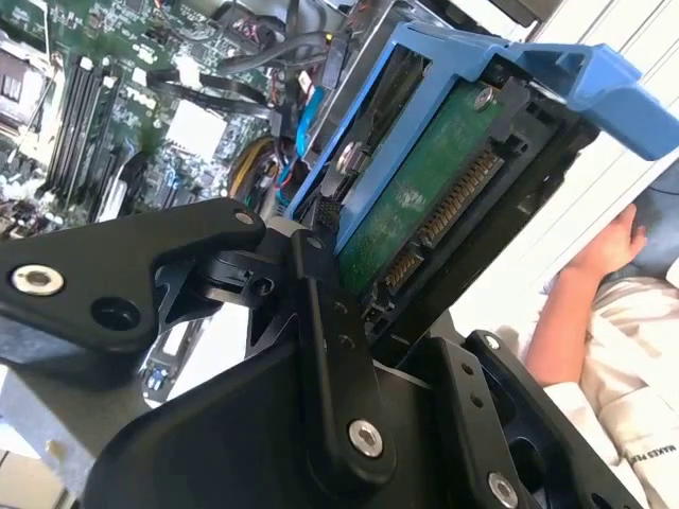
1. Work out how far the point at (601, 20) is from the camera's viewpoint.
The depth is 14.7 inches.
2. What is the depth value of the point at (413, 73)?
About 5.4 inches from the camera.
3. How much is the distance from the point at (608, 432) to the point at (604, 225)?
Estimated: 13.4 inches.
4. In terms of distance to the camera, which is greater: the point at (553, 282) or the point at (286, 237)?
the point at (553, 282)
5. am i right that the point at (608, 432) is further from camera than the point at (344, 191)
yes
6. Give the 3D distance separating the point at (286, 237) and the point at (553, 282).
They're about 27.7 inches apart.
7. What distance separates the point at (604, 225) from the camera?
Around 19.3 inches.
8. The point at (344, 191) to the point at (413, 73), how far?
1.8 inches
